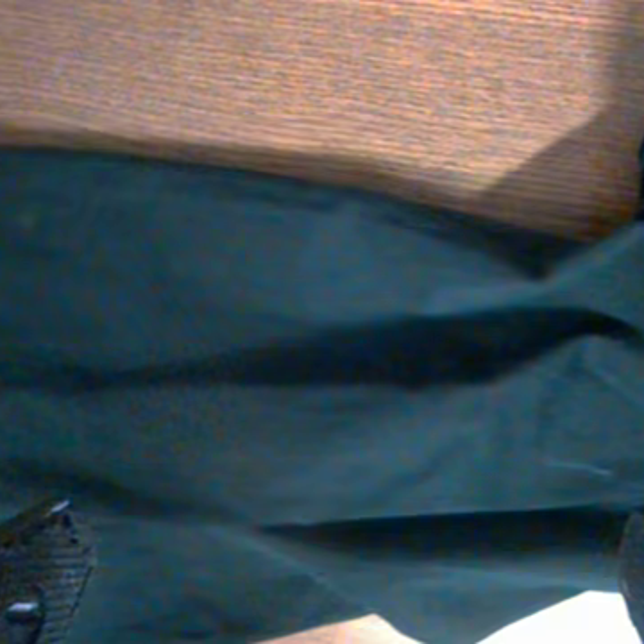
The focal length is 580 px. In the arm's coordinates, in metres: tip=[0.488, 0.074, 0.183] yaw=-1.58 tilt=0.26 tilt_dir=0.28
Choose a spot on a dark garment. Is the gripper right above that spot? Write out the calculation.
Dark garment: pixel (353, 396)
Spot straight below the gripper: (386, 325)
Gap right in the image ≈ -0.016 m
Gap up in the image ≈ -0.034 m
Image right, in the arm's axes = (cos(yaw), sin(yaw)) = (cos(-1.58), sin(-1.58)) = (-0.009, -1.000)
Image up, in the arm's axes = (-sin(yaw), cos(yaw)) = (1.000, -0.009)
Move = gap right * image right + gap up * image up = -0.016 * (-0.009, -1.000) + (-0.034) * (1.000, -0.009) = (-0.034, 0.016) m
Goal = tip + move = (0.488, 0.074) + (-0.034, 0.016) = (0.454, 0.090) m
Length of the move = sqrt((-0.034)^2 + 0.016^2) = 0.038 m
Lined up (within 0.02 m)? 0.038 >= 0.02, so no
